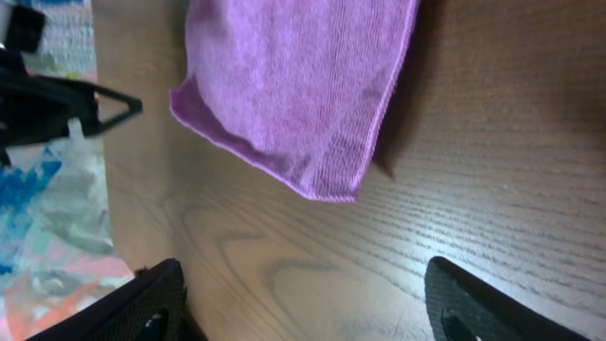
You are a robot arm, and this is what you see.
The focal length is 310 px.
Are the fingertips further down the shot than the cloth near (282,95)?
Yes.
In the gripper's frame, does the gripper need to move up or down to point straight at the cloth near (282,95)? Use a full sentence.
For pointing at the cloth near (282,95), the required vertical shift in the gripper's frame is up.
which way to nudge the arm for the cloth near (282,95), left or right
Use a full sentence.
Relative to the end effector, the cloth near (282,95) falls on the left.
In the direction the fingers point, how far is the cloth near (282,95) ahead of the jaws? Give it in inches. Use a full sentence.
Projected onto the approach axis, the distance from the fingertips to the cloth near (282,95) comes to 6.7 inches.
